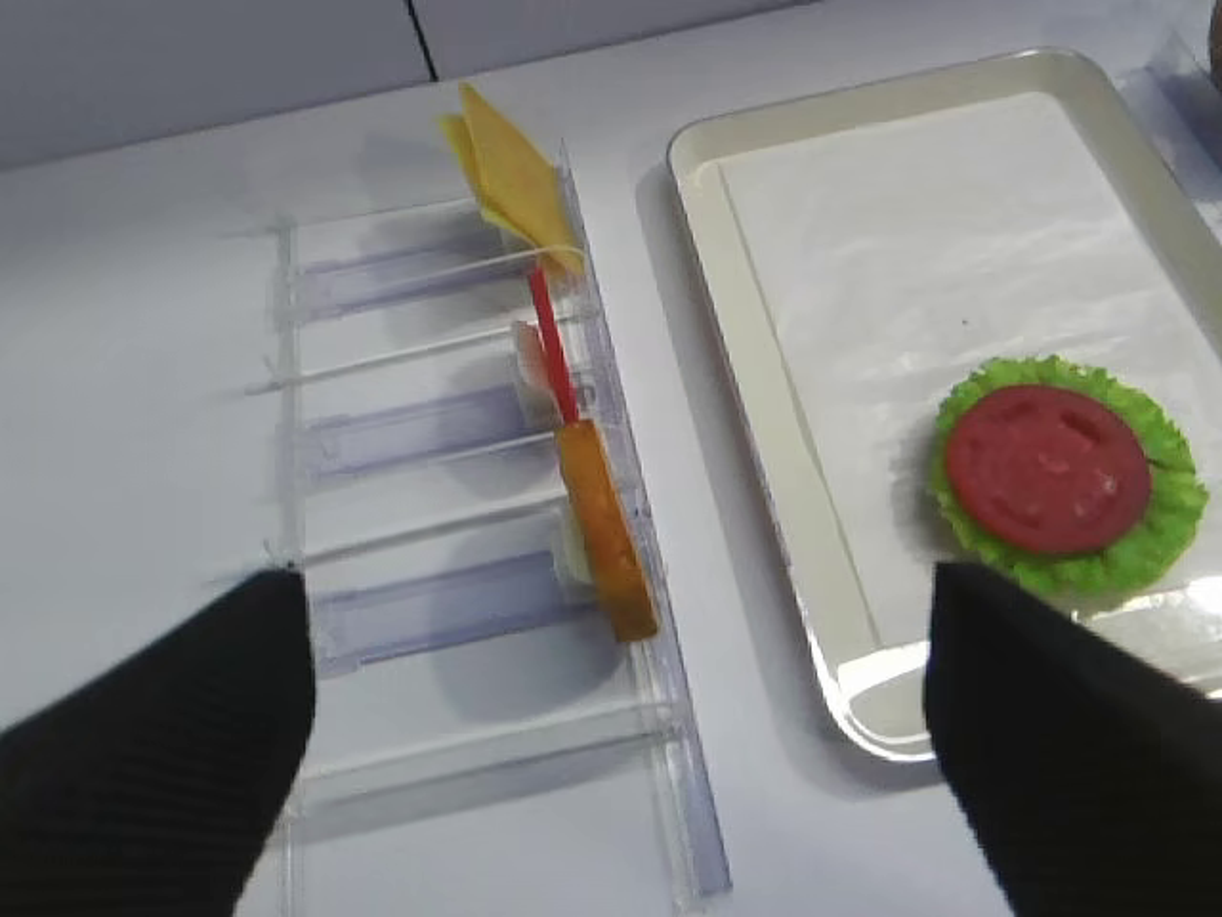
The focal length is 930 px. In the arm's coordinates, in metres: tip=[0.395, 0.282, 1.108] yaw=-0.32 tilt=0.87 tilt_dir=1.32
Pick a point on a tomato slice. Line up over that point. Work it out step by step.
Tomato slice: at (1045, 467)
Going straight down, the gripper lands at: (669, 833)
Offset right in the picture ≈ 0.171 m
Offset up in the picture ≈ 0.143 m
Picture right, in the arm's axes = (cos(yaw), sin(yaw)) = (cos(-0.32), sin(-0.32)) = (0.949, -0.315)
Picture up, in the arm's axes = (-sin(yaw), cos(yaw)) = (0.315, 0.949)
Move = offset right × picture right + offset up × picture up = 0.171 × (0.949, -0.315) + 0.143 × (0.315, 0.949) = (0.207, 0.082) m
New position = tip + move = (0.395, 0.282) + (0.207, 0.082) = (0.602, 0.364) m
Length of the move = √(0.207² + 0.082²) = 0.223 m
Lined up before moving (within 0.02 m)? 0.223 ≥ 0.02, so no
